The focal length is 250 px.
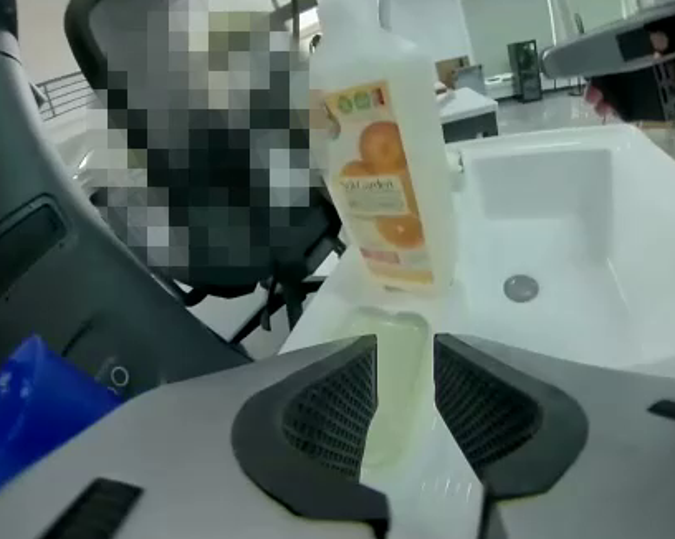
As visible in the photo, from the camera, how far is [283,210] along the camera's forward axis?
21.75 inches

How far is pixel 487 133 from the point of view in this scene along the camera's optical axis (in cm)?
77.6

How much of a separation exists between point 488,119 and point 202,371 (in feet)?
3.671

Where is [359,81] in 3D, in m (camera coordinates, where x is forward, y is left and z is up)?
(0.128, -0.008, 0.115)

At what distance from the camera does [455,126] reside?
2.621ft

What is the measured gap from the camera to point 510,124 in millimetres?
2411

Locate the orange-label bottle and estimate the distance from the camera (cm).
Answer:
[381,176], 16.8 cm

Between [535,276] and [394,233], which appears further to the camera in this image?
[535,276]

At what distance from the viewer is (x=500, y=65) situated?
287.9 centimetres

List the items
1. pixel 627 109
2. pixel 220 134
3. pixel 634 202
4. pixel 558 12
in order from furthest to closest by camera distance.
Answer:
pixel 558 12
pixel 220 134
pixel 634 202
pixel 627 109

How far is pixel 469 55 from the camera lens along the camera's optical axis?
9.585ft

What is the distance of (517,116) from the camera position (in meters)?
2.535

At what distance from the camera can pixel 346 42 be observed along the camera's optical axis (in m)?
0.123

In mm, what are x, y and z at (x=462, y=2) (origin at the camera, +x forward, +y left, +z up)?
(2361, -1834, 4498)

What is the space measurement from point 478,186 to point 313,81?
420mm

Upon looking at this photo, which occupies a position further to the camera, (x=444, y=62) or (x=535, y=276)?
(x=444, y=62)

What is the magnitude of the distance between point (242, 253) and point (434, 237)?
1.534ft

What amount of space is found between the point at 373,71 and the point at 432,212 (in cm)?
11.2
